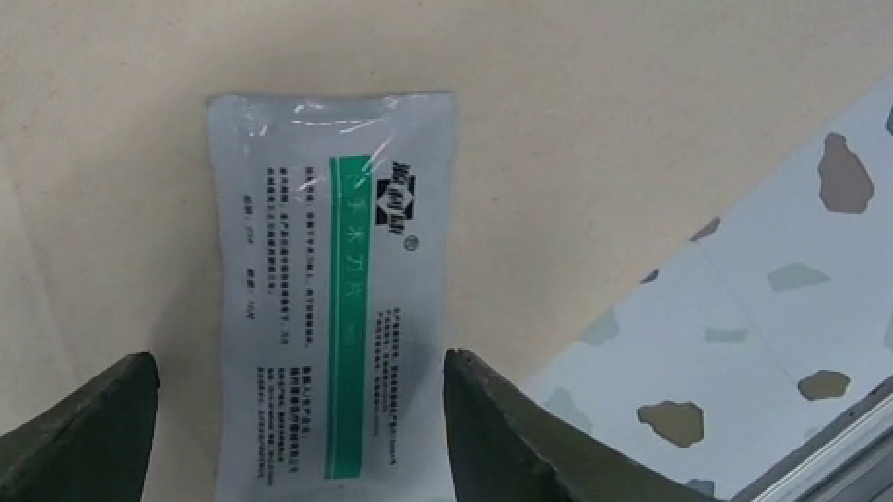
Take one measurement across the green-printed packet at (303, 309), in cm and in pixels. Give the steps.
True span: about 4.6 cm
Endpoints: (220, 310), (442, 308)
Span in the image = sqrt((442 - 220)^2 + (310 - 308)^2) = 222 px
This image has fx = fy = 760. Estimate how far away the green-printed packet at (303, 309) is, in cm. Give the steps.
Distance from the camera = focal length * true span / span in the image = 760 * 4.6 / 222 = 15.7 cm
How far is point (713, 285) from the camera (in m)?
0.17
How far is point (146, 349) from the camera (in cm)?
15.3
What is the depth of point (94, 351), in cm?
15.1
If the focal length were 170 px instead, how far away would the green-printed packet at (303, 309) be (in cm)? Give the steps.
Distance from the camera = focal length * true span / span in the image = 170 * 4.6 / 222 = 3.5 cm
